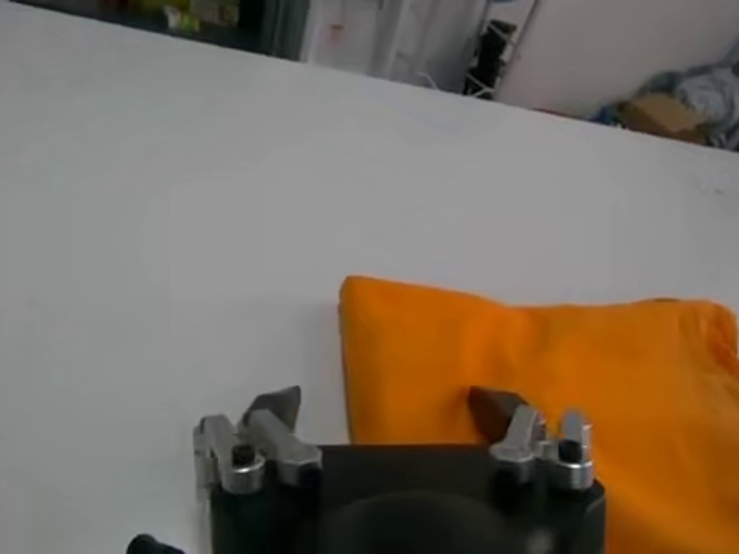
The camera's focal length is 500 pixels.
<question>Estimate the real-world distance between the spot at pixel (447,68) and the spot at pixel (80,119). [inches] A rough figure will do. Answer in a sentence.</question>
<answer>That's roughly 75 inches.</answer>
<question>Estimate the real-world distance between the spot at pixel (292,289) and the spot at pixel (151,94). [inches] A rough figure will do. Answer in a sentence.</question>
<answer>That's roughly 9 inches.</answer>
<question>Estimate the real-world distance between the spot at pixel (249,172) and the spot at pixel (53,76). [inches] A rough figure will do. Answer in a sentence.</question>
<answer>That's roughly 7 inches.</answer>
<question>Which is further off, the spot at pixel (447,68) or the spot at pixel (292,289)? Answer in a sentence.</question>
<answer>The spot at pixel (447,68) is the farther one.</answer>
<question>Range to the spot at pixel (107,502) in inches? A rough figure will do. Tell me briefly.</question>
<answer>Depth: 7 inches.</answer>
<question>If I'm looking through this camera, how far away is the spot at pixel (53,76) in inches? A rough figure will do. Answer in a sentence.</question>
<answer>I'd say 15 inches.</answer>
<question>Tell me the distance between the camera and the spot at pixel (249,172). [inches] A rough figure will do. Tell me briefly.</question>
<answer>14 inches from the camera.</answer>
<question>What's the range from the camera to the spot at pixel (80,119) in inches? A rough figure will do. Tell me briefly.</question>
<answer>14 inches or so.</answer>
